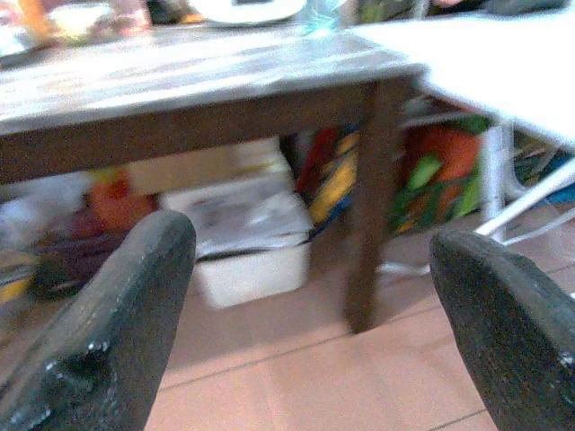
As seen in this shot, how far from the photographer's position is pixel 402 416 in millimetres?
819

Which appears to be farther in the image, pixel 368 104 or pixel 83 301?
pixel 368 104

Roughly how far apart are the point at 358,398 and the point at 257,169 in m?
0.675

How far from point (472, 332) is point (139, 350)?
7.1 cm

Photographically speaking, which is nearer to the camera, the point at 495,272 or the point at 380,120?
the point at 495,272

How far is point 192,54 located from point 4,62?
0.319m

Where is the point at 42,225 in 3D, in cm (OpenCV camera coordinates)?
(-71.0, 2.8, 103.6)

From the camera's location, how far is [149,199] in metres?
1.074

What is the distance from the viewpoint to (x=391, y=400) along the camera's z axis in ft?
2.780

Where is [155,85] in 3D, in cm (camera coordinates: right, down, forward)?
(-18.2, -17.4, 48.8)

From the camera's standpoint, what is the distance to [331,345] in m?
0.963

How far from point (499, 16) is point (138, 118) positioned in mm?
813

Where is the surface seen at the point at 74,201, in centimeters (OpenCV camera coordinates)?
(-67.4, -4.4, 112.7)

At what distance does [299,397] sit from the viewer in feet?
2.842

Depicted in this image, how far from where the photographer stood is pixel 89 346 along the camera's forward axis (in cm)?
5.6

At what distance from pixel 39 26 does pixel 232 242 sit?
592mm

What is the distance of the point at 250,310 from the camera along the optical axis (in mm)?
1061

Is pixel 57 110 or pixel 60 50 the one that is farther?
pixel 60 50

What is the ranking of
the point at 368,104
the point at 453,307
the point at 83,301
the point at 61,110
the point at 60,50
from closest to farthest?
1. the point at 83,301
2. the point at 453,307
3. the point at 61,110
4. the point at 368,104
5. the point at 60,50

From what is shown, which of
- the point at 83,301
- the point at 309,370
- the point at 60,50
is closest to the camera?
the point at 83,301

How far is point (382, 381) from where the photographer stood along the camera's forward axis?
0.884 m

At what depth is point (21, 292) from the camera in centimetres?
94.4

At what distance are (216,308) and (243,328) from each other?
11.0cm
